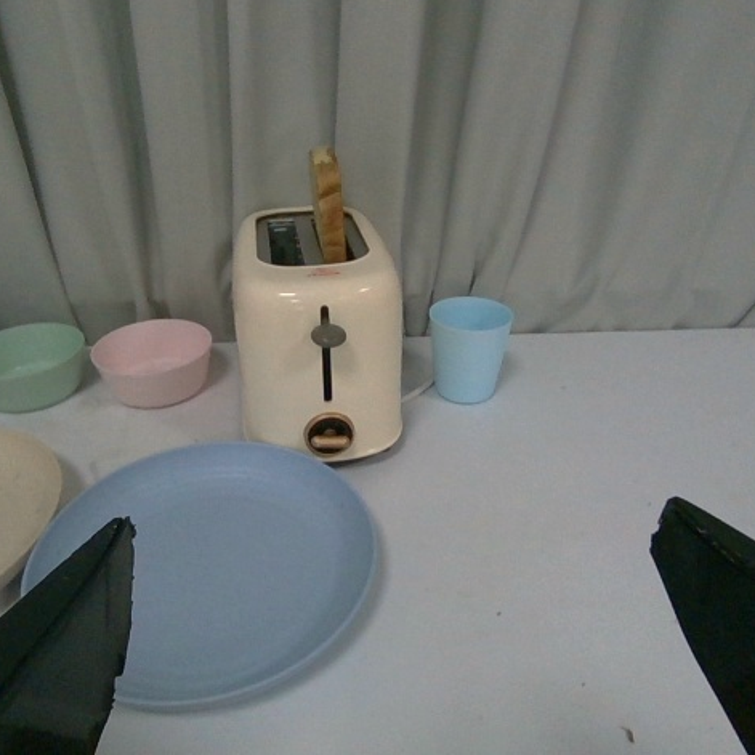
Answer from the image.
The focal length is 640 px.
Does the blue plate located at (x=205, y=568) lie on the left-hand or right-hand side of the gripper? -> Left.
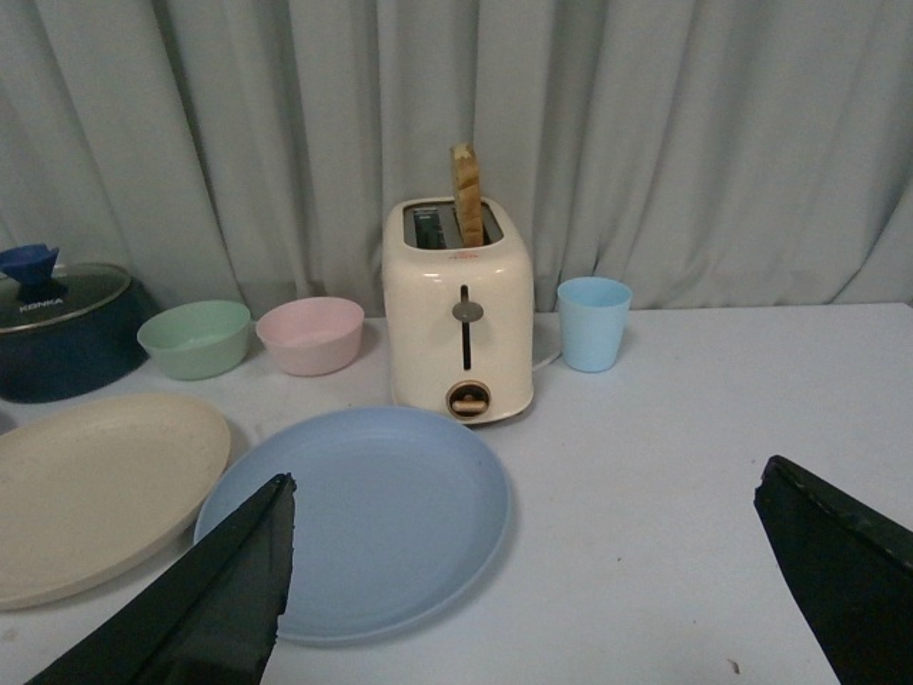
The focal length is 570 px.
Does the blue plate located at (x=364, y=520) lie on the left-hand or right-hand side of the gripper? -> Left.
